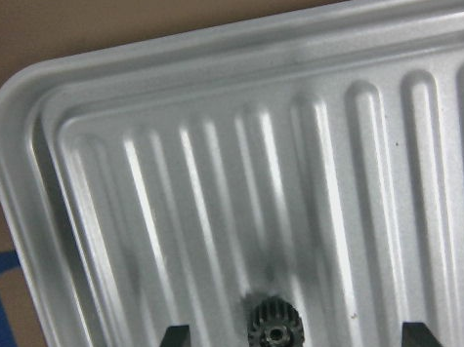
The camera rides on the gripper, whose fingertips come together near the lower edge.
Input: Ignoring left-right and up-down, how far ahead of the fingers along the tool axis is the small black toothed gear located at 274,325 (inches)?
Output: 0.4 in.
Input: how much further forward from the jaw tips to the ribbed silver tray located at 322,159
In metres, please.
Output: 0.015 m.
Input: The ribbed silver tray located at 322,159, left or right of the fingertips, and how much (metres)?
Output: 0.011 m to the right.
